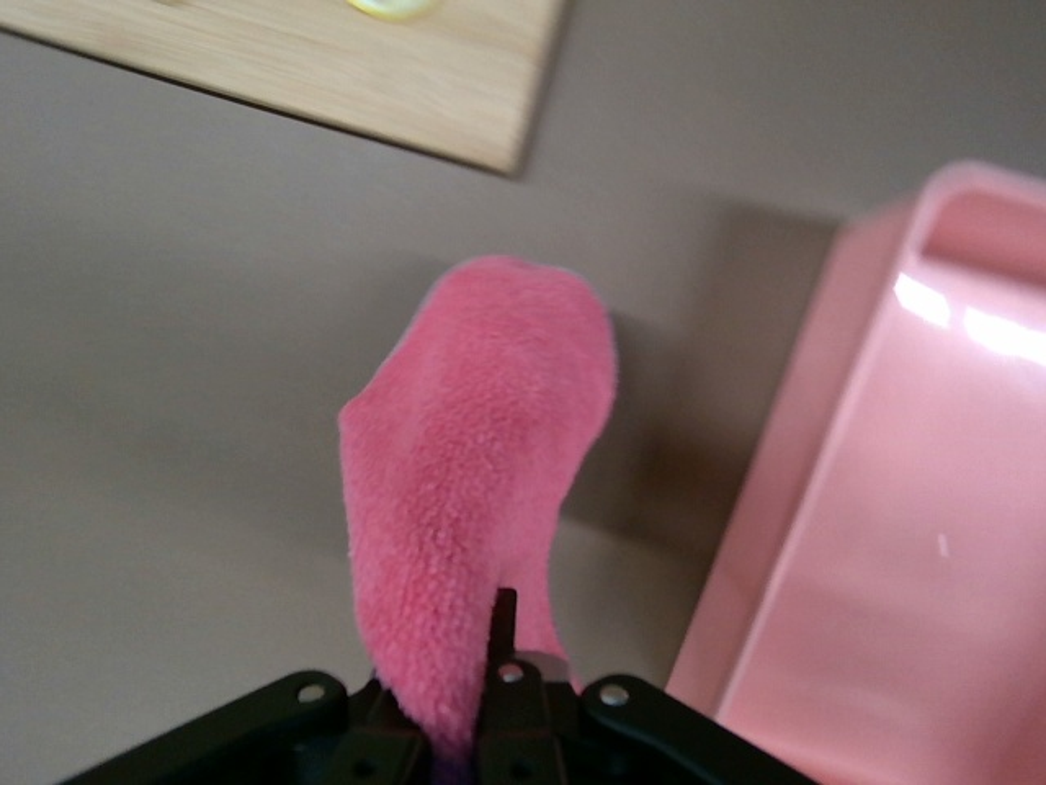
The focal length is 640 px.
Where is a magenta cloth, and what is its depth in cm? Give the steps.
Position in the image: (469, 432)
Edges: (344, 487), (554, 528)
Apparent size = √((554 − 344)² + (528 − 487)²) = 214 px
True size ≈ 6.1 cm
Distance = focal length × true size ÷ apparent size = 640 × 6.1 ÷ 214 = 18.2 cm
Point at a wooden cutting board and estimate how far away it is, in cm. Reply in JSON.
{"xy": [445, 82], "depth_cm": 31.5}
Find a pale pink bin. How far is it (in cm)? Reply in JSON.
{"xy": [867, 638], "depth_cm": 35.9}
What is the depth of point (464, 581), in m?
0.141
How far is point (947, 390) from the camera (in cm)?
33.1
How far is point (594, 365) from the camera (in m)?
0.208
